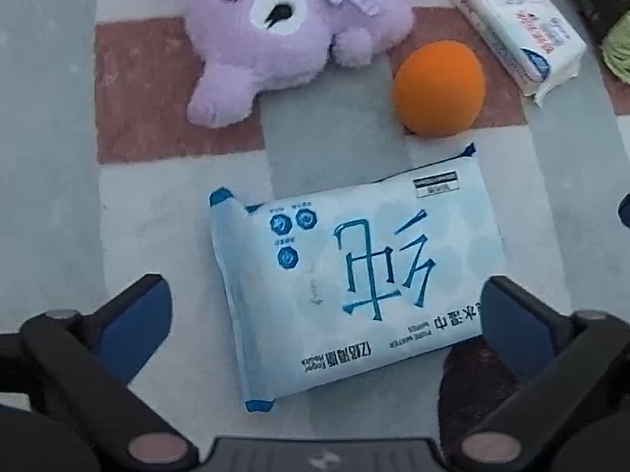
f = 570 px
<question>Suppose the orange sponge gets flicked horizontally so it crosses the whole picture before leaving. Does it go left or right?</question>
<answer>left</answer>
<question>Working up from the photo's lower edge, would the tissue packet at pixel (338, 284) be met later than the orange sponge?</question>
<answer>no</answer>
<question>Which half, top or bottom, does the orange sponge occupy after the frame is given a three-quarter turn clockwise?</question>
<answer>top</answer>
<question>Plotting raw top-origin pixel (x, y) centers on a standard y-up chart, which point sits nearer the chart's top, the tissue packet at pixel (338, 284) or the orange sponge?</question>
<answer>the tissue packet</answer>
